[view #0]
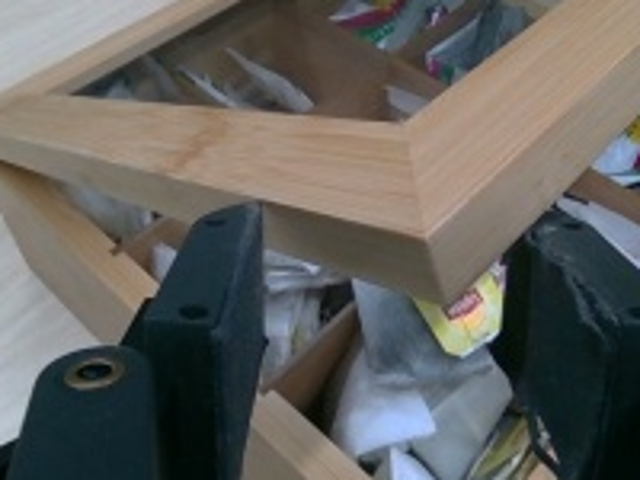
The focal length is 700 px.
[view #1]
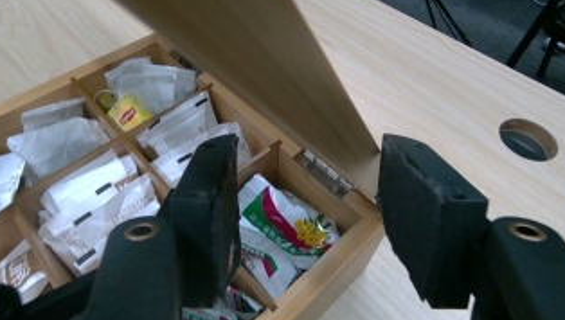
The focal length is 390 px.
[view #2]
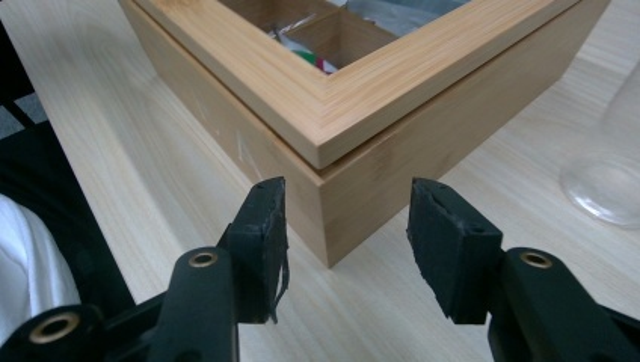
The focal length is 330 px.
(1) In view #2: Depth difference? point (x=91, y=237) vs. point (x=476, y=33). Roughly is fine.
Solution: 5 inches.
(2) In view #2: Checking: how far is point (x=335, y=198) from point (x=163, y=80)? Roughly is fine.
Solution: My estimate is 9 inches.
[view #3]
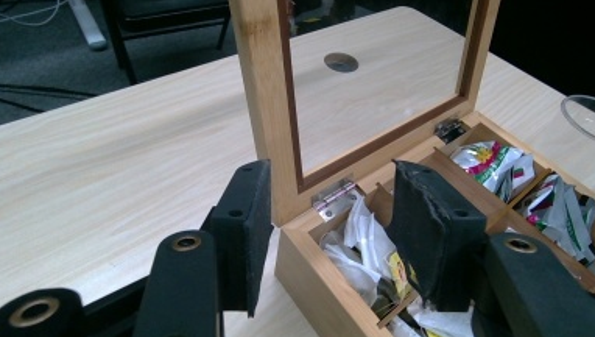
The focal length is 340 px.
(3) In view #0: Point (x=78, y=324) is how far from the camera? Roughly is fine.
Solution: 12 inches.
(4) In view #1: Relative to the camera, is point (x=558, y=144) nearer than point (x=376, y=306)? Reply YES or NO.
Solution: NO.
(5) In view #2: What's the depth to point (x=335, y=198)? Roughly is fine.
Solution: Point (x=335, y=198) sits about 5 inches away.
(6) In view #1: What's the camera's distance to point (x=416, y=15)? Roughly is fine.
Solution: Somewhere near 62 inches.
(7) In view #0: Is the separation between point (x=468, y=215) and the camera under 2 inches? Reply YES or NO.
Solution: NO.
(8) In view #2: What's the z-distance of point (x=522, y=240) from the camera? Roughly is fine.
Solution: The camera is 7 inches from point (x=522, y=240).
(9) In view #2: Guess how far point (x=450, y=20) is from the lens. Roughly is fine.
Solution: Around 5 inches.
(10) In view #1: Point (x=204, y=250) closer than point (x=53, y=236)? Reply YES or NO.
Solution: YES.
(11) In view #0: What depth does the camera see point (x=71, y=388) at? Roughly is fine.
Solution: Around 3 inches.
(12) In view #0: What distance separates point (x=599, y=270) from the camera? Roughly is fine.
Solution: Approximately 3 inches.
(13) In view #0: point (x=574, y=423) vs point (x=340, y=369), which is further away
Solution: Point (x=340, y=369) is further.
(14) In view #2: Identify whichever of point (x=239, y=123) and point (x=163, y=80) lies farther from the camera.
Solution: The farther one is point (x=163, y=80).
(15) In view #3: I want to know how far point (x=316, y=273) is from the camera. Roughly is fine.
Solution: Approximately 8 inches.
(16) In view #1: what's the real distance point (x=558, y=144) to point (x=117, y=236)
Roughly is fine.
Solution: They're about 16 inches apart.
